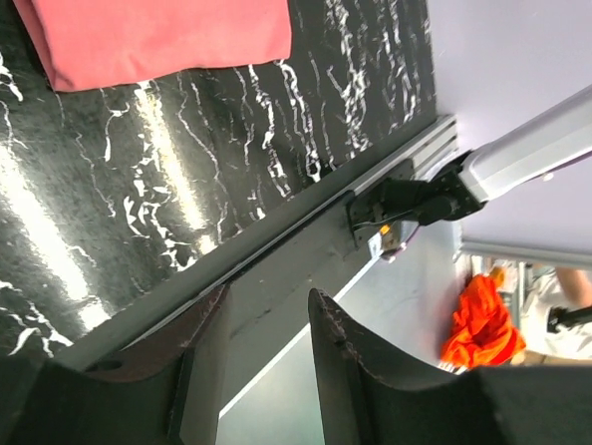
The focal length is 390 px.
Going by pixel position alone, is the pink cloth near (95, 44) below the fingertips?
no
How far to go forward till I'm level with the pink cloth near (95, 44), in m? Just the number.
0.197
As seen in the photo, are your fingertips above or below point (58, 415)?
above
